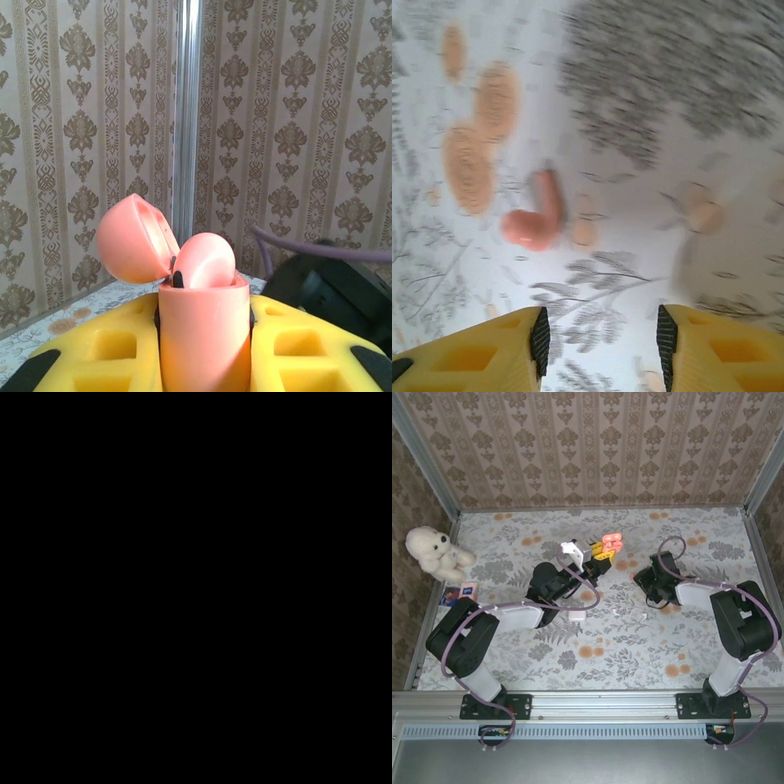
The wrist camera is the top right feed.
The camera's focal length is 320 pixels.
**Question:** From the wrist camera, does the orange-red earbud at pixel (x=536, y=221) show up left or right of the gripper?
**Answer:** left

**Question:** Which direction along the image's vertical axis must the gripper shift to point at the orange-red earbud at pixel (x=536, y=221)?
**Answer:** up

**Question:** How far to go forward till I'm level with the orange-red earbud at pixel (x=536, y=221)? Measure in centimetres. Roughly is fine. Number only.
**Answer:** 4

